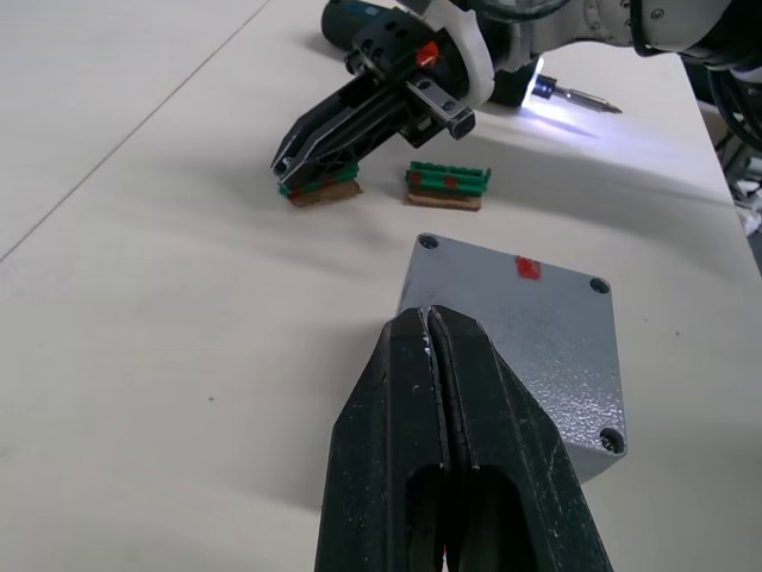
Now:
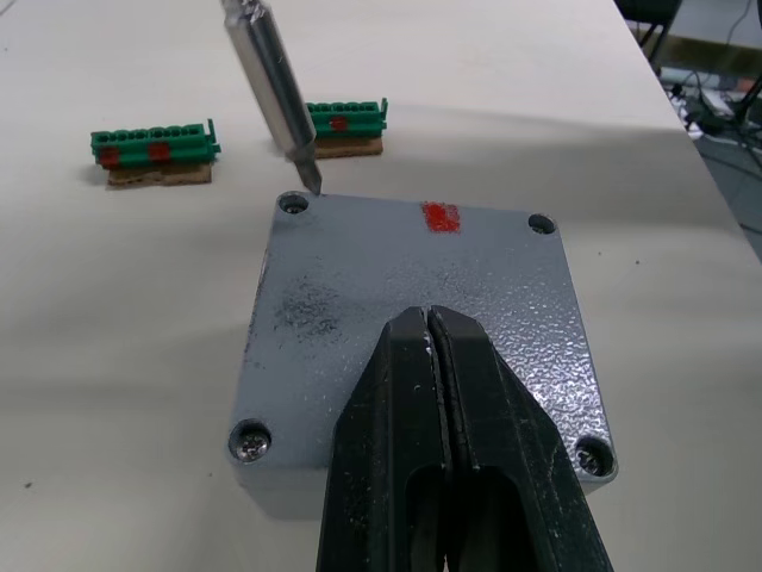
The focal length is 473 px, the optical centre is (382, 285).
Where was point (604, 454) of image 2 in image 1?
[618, 442]
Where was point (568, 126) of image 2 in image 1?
[638, 213]
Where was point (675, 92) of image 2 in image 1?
out of view
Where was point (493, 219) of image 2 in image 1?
[566, 278]
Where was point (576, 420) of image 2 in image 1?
[604, 419]
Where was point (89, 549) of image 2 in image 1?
[250, 447]
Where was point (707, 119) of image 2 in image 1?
out of view
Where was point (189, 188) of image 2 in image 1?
[329, 213]
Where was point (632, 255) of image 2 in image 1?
[675, 328]
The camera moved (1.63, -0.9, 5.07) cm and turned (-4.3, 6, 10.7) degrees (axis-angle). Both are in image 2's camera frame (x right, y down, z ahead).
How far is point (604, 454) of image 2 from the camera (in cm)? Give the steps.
Match in image 1: (618, 442)
Lens distortion: small
With the camera's turn undone = (618, 442) rotated by (4.3, -6, -10.7) degrees = (576, 359)
Disparity in y = 359 - 454 = -95 px
Pixels from centre = 359 - 285 = 74 px
Depth = (focal length * move down - pixels from centre * move ahead) / disparity = (473 * (-0.9) - 74 * 5.07) / (-95) = (-425.7 - 375.18) / (-95) = -800.88 / (-95) = 8.4 cm
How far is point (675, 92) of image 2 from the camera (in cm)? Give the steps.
Match in image 1: out of view, so can't triangulate
Depth by eye ≈ 133.6 cm
